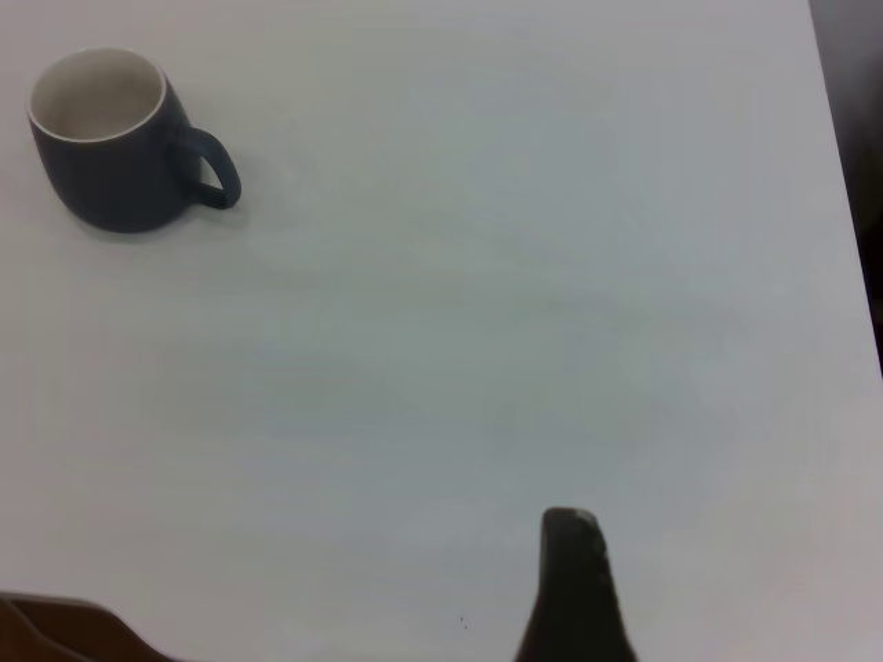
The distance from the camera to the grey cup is 47.6 cm.
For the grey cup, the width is 9.4 cm.
